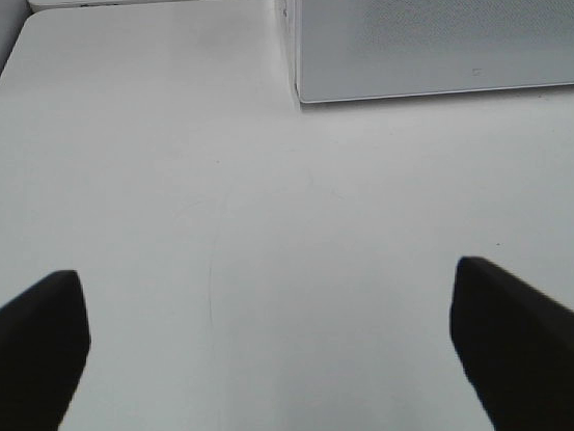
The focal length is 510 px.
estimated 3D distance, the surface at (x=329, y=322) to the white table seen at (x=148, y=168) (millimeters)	234
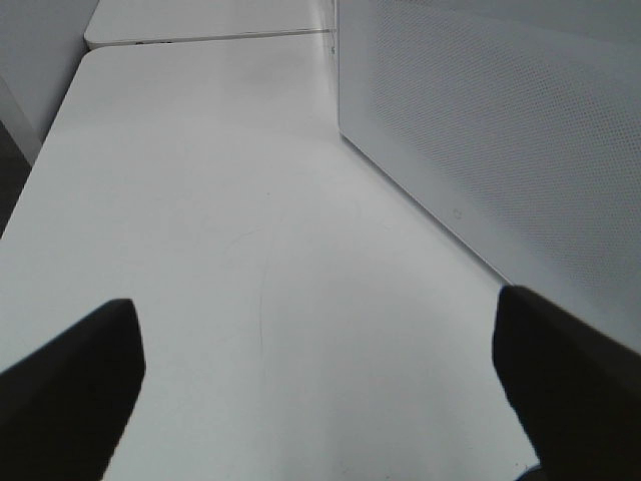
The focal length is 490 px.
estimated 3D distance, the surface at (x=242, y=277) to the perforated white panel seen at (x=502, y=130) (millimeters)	243
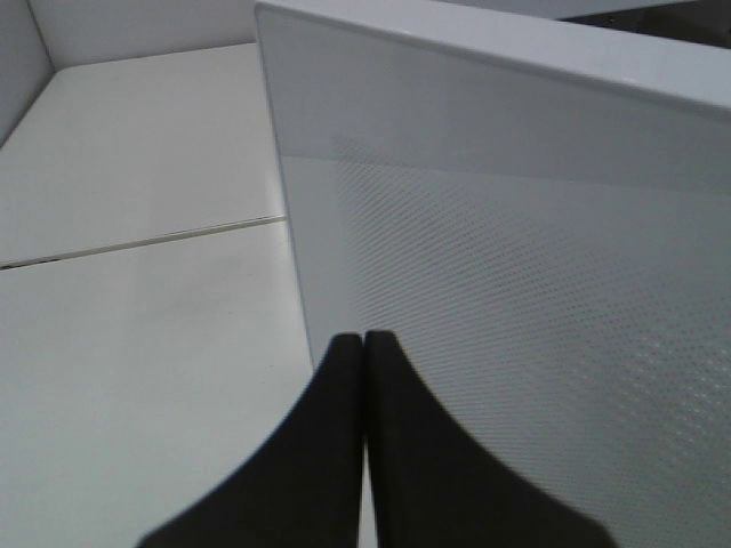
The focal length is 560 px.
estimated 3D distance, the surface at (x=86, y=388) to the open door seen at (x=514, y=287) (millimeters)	350
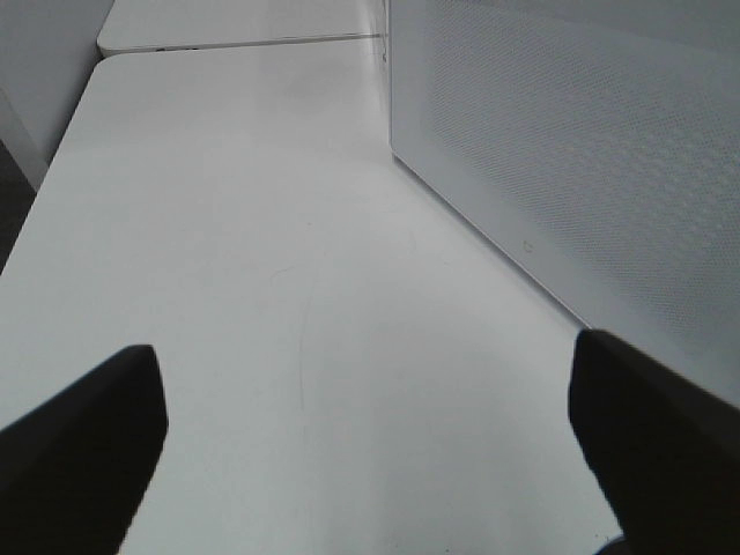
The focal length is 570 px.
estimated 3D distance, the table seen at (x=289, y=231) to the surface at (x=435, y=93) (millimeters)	169
